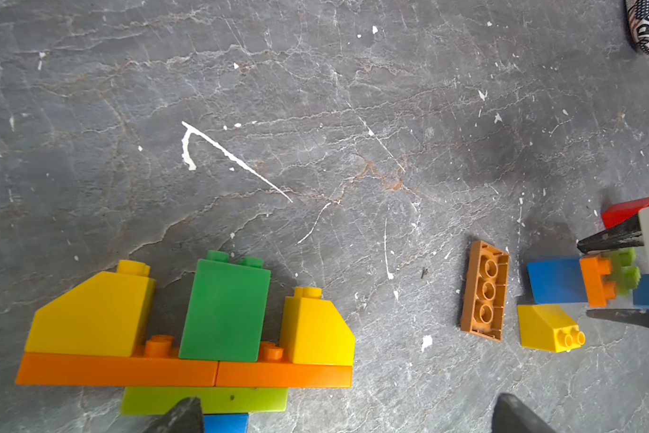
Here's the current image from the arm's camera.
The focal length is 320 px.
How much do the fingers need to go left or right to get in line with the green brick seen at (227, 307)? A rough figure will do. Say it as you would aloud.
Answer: left by five centimetres
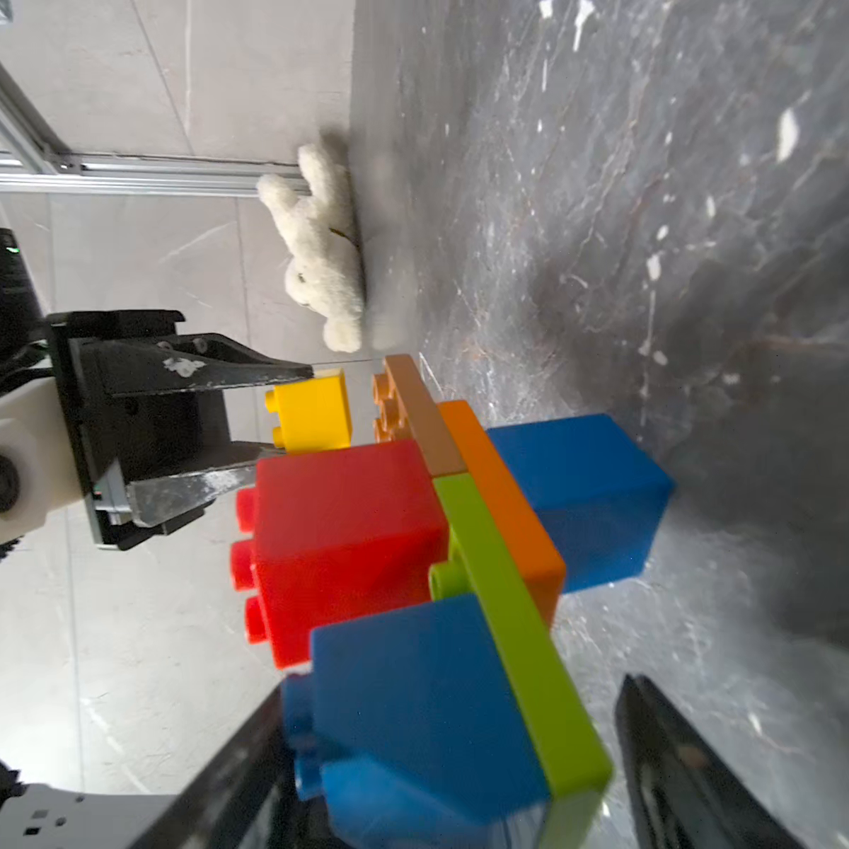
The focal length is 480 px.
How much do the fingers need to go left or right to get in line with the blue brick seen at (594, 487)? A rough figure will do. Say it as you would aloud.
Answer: right by three centimetres
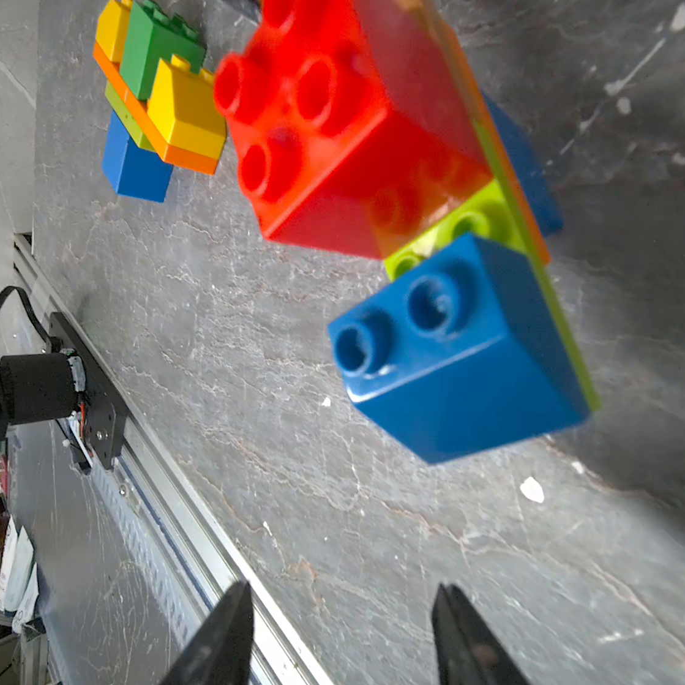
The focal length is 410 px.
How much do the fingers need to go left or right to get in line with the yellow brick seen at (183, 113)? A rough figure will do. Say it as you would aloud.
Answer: left by nine centimetres
